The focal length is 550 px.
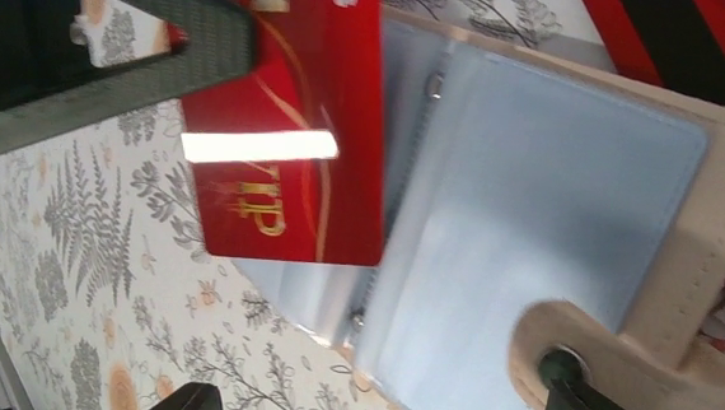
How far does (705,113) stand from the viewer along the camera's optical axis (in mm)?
96

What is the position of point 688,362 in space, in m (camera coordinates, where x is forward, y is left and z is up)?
(0.100, -0.061, -0.030)

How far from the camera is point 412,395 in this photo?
14.6cm

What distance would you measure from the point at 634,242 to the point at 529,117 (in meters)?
0.034

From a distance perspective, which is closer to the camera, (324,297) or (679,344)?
(679,344)

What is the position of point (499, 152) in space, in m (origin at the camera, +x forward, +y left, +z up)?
(0.124, -0.031, 0.012)

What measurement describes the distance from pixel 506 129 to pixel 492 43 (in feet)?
0.080

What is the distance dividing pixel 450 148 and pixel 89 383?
31.7cm

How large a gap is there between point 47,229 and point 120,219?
13.6 centimetres

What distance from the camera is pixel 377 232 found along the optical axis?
0.150 meters

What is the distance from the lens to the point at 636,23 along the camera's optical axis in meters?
0.108

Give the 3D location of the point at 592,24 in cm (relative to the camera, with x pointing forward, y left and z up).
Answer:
(11.7, -5.0, 3.9)

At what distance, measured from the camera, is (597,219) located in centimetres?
10.9

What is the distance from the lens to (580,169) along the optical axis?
111mm

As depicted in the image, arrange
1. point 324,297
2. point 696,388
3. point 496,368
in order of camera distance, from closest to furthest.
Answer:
point 696,388 → point 496,368 → point 324,297

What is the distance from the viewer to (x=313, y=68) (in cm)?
13.4

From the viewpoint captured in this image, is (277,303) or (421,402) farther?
(277,303)

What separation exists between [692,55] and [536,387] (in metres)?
0.068

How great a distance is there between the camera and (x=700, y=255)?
0.318ft

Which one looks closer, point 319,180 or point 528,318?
point 528,318

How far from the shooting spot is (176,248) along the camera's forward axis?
25.8cm

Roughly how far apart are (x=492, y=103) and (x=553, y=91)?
0.049 feet

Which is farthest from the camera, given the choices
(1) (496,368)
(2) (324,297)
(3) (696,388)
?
(2) (324,297)
